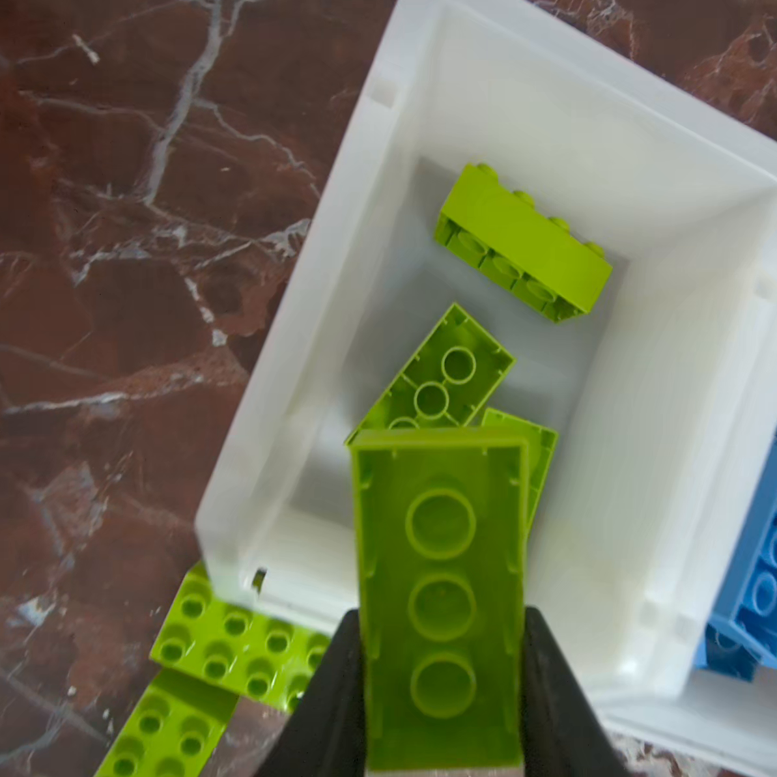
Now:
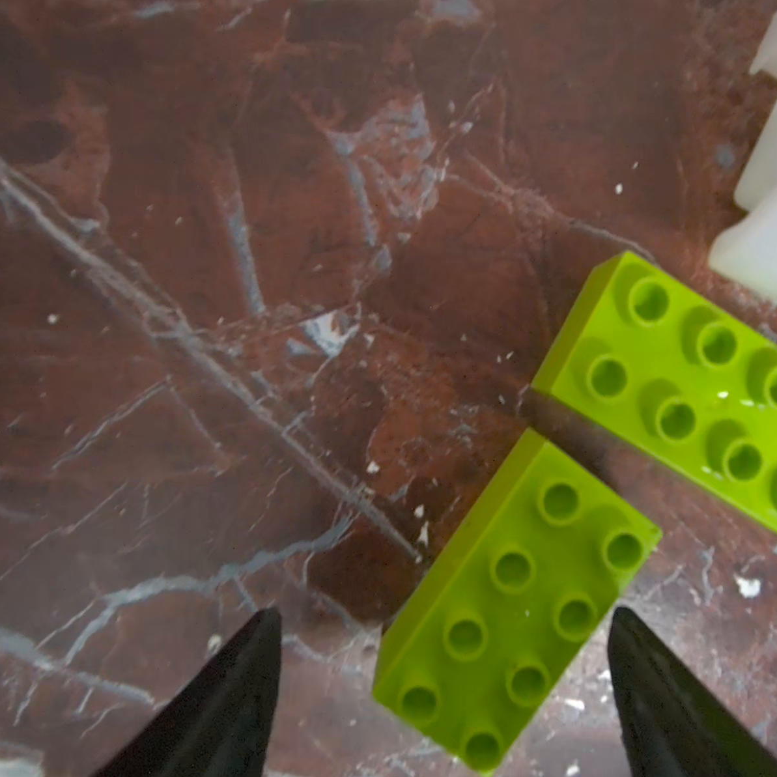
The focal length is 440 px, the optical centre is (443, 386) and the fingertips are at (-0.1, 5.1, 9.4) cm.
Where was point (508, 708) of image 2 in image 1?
out of view
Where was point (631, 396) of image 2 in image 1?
[196, 654]
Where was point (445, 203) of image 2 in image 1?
[108, 523]
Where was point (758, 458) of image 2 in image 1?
[264, 683]
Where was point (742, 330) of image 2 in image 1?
[246, 616]
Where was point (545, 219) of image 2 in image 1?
[174, 525]
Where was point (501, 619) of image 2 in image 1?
out of view
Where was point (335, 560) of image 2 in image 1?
[49, 753]
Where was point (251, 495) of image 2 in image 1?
out of view
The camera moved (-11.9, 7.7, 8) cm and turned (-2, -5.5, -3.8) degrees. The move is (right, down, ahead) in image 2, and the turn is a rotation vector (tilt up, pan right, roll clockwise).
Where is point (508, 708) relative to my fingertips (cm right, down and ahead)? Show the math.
Match in image 1: out of view, so can't triangulate
Estimated depth ~ 9.2 cm
Right of the camera ~ 1.4 cm
Down from the camera ~ 6.4 cm
From the fingertips = (right, down, depth) - fingertips = (1.4, 6.4, 9.2) - (-0.1, 5.1, 9.4) = (1.5, 1.3, -0.2) cm
Between the fingers? maybe
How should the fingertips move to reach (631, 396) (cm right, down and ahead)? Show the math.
Match in image 1: (196, 654)
Lens distortion: small
With the camera's turn undone = (196, 654) rotated by (2, 5.5, 3.8) degrees = (238, 607)
Parallax in x = 238 - 631 = -393 px
Pixels from centre = 238 - 443 = -205 px
Depth = (focal length * move right - pixels from centre * move ahead) / parallax = (440 * (-11.9) - (-205) * 8) / (-393) = (-5236 - (-1640)) / (-393) = -3596 / (-393) = 9.2 cm
Right of the camera = (x - centre x) * depth / focal length = (631 - 443) * 9.2 / 440 = 3.9 cm
Down from the camera = (y - centre y) * depth / focal length = (396 - 386) * 9.2 / 440 = 0.2 cm
From the fingertips = (right, down, depth) - fingertips = (3.9, 0.2, 9.2) - (-0.1, 5.1, 9.4) = (4.0, -4.9, -0.2) cm
Between the fingers? no
